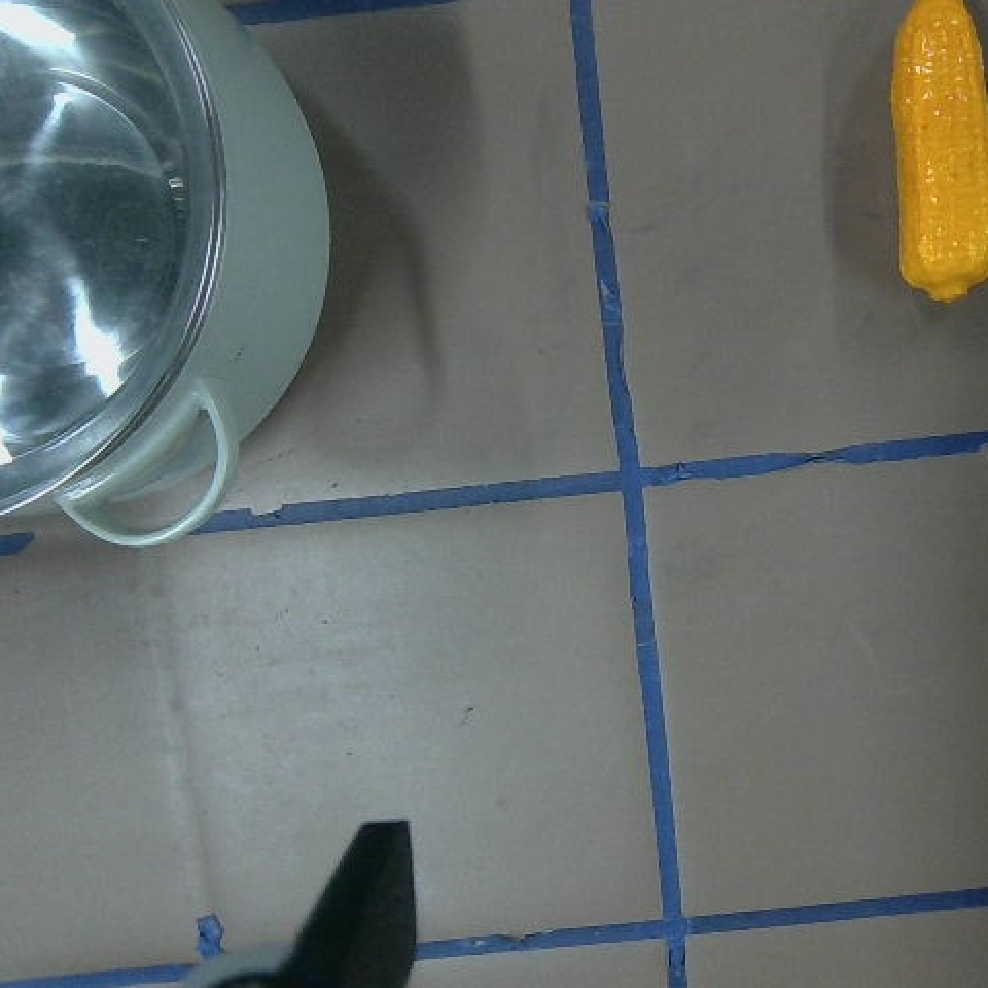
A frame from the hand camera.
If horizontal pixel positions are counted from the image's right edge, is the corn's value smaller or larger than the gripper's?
smaller
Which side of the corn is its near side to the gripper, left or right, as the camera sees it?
left
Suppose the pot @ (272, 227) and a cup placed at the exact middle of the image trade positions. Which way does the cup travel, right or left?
left
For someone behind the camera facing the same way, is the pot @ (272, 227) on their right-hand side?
no
